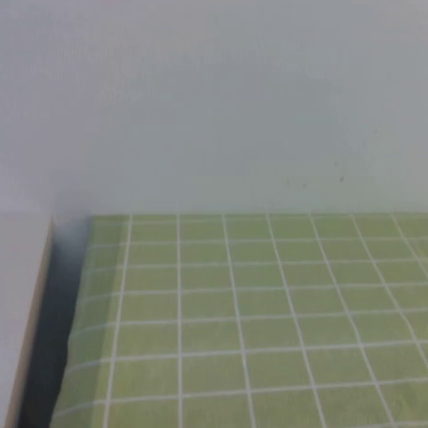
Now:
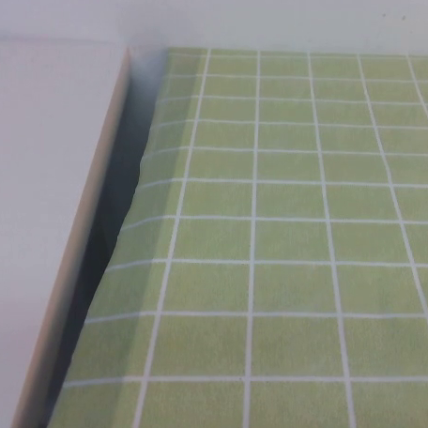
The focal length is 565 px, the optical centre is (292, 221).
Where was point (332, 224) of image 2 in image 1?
[253, 397]
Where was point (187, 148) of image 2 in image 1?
[114, 326]
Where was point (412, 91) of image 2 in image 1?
[316, 250]
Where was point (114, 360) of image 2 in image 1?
out of view
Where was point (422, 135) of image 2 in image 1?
[327, 296]
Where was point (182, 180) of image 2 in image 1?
[111, 362]
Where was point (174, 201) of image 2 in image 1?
[103, 386]
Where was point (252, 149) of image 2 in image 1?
[175, 321]
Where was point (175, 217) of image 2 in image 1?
[105, 404]
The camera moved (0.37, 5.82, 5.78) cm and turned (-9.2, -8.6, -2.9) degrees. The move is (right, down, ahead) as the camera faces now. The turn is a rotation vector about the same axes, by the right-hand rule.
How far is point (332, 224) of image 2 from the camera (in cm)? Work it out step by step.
Match in image 1: (253, 397)
Lens distortion: small
Without the rotation = (253, 397) rotated by (9.2, 8.6, 2.9) degrees = (332, 301)
Parallax in y = 301 - 224 = 77 px
Pixels from centre = 301 - 221 = 80 px
Depth = (focal length · move down - pixels from centre · move ahead) / parallax = (565 · 5.82 - 80 · 5.78) / 77 = (3288.3 - 462.4) / 77 = 2825.9 / 77 = 36.7 cm
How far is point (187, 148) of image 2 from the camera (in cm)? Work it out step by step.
Match in image 1: (114, 326)
Lens distortion: small
Without the rotation = (114, 326) rotated by (9.2, 8.6, 2.9) degrees = (203, 225)
Parallax in y = 225 - 148 = 77 px
Pixels from centre = 225 - 221 = 4 px
Depth = (focal length · move down - pixels from centre · move ahead) / parallax = (565 · 5.82 - 4 · 5.78) / 77 = (3288.3 - 23.12) / 77 = 3265.18 / 77 = 42.4 cm
